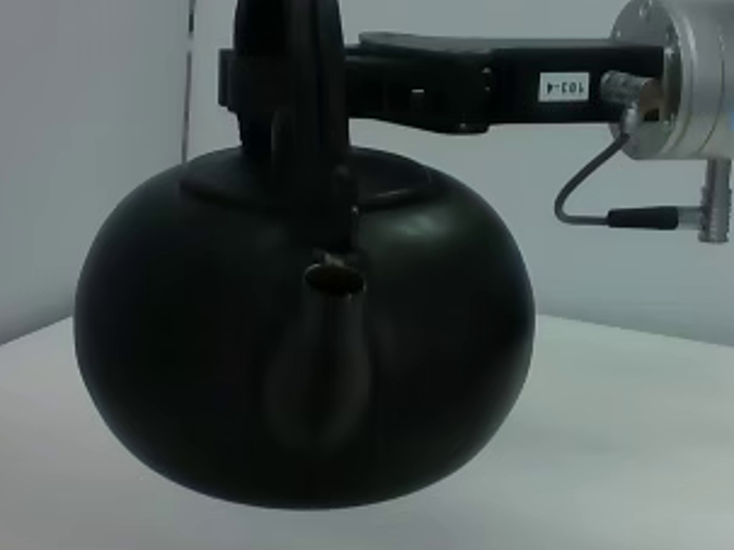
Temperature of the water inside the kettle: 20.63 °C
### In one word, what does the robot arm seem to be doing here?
Lifting

### What depth does the camera see point 224,345 at (cm)?
37.2

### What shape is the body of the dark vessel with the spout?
It is rounded, like a slightly flattened ball.

### Who's farther from the camera here, point 56,294 or point 352,337?
point 56,294

### Now determine: point 609,364 or the teapot located at 304,337, which is farther from the camera?
point 609,364

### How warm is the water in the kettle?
The water in the kettle is at 20.63 °C.

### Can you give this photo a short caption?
Robot gripper at a black kettle's handle

